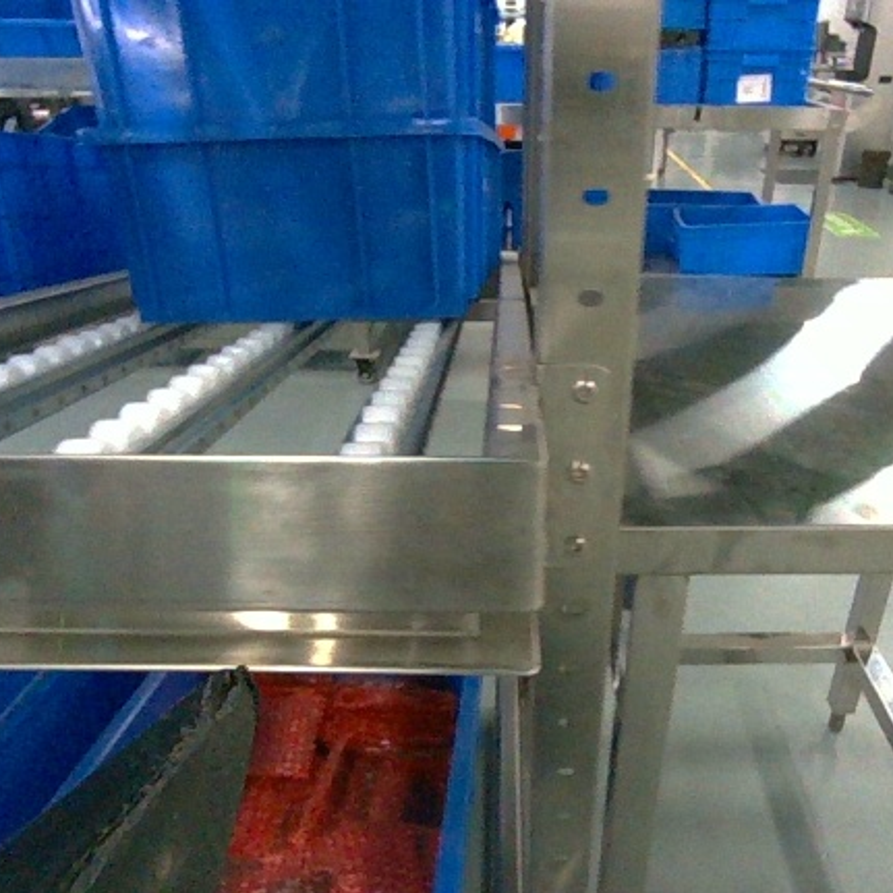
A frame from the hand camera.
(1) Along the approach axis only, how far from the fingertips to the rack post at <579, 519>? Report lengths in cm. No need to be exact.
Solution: 33 cm
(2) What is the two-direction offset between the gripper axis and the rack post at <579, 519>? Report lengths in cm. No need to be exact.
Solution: right: 2 cm and down: 17 cm
